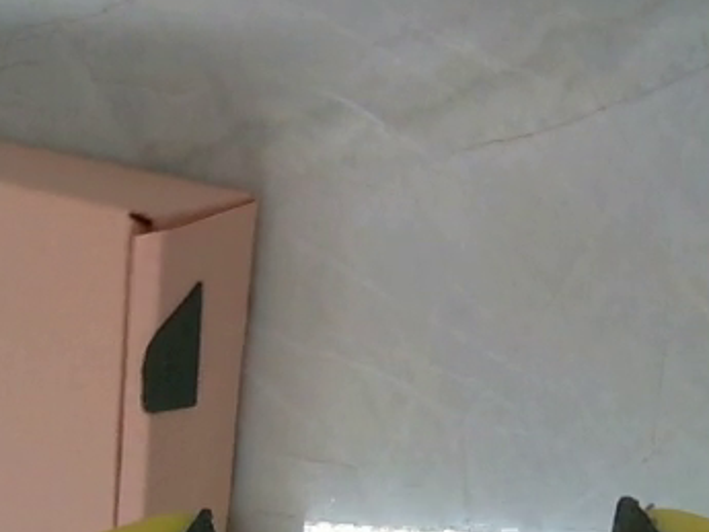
**Question:** Find the depth of pixel (200, 422). Use cm. Just the number.
**Answer:** 19.2

**Question:** Please tell me whether pixel (601, 150) or pixel (348, 436) is farther from the camera.
**Answer:** pixel (348, 436)

**Question:** How far back from the lens is pixel (17, 268) (cm)? Just the number.
**Answer:** 17.4

**Question:** At what distance from the camera does pixel (358, 481) appear (cm)? Just the number.
**Answer:** 20.1

**Question:** Which of the two, pixel (471, 475) or pixel (155, 530), is further from the camera?
**Answer:** pixel (471, 475)

**Question:** So how far is pixel (200, 422) from pixel (358, 481) (cm)? Just the number.
**Answer:** 4.2

